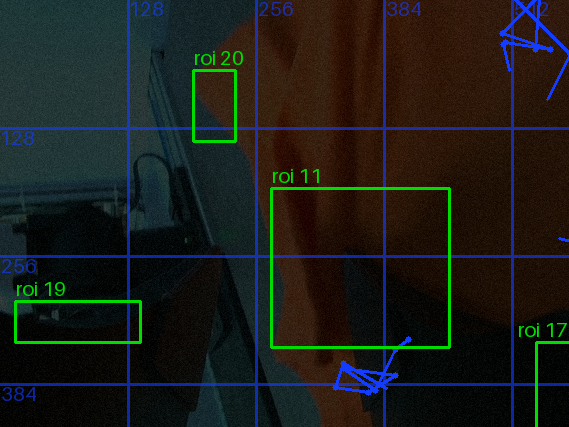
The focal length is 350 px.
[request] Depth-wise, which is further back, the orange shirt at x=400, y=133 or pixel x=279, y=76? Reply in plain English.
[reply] As for the orange shirt at x=400, y=133 and pixel x=279, y=76, the farther away is pixel x=279, y=76.
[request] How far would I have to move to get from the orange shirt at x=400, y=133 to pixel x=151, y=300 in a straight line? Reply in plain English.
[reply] The distance from the orange shirt at x=400, y=133 to pixel x=151, y=300 is 9.6 cm.
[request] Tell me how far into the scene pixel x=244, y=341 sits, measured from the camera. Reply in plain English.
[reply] From where the picture was taken, pixel x=244, y=341 is about 28.6 cm away.
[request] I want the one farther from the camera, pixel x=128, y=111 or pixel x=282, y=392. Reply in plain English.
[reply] Between pixel x=128, y=111 and pixel x=282, y=392, the more distant from the lens is pixel x=128, y=111.
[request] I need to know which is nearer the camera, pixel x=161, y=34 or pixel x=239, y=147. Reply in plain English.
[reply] Comparing how far pixel x=161, y=34 and pixel x=239, y=147 are from the camera, the nearer is pixel x=239, y=147.
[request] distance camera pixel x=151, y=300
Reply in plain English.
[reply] The depth at pixel x=151, y=300 is 8.5 cm.
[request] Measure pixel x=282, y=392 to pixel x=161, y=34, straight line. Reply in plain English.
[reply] The distance of pixel x=282, y=392 from pixel x=161, y=34 is about 48.2 cm.
